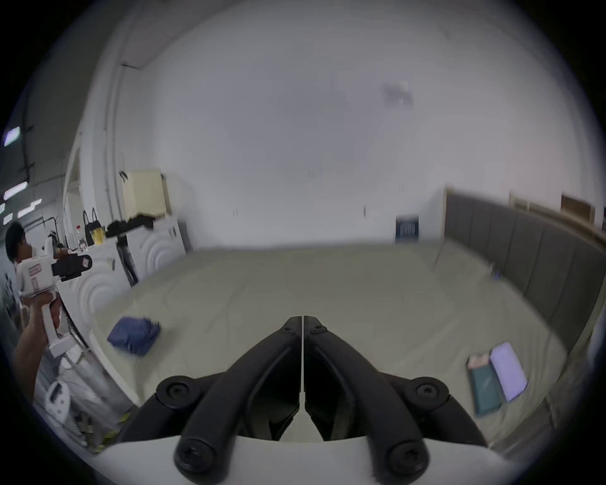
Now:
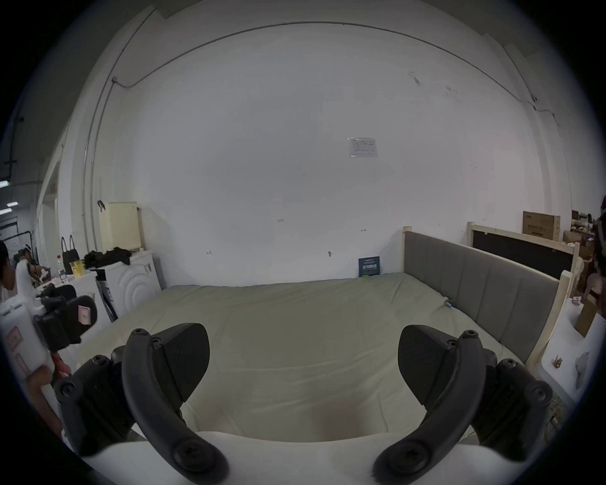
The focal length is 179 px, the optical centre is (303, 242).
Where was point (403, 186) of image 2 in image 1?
[442, 143]
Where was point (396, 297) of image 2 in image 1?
[438, 260]
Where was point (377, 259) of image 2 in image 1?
[416, 218]
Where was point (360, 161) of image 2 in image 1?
[395, 113]
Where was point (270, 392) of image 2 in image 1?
hidden
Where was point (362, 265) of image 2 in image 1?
[399, 224]
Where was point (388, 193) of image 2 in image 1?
[427, 148]
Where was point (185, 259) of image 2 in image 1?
[211, 221]
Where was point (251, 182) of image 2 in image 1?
[278, 136]
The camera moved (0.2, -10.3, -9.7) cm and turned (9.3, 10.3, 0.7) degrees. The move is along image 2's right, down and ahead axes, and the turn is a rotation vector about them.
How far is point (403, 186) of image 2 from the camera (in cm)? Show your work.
Match in image 1: (442, 143)
Lens distortion: too large to triangulate
Estimated depth ≈ 122.9 cm
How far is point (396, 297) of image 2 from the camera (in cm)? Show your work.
Match in image 1: (438, 260)
Lens distortion: too large to triangulate
Estimated depth ≈ 86.2 cm
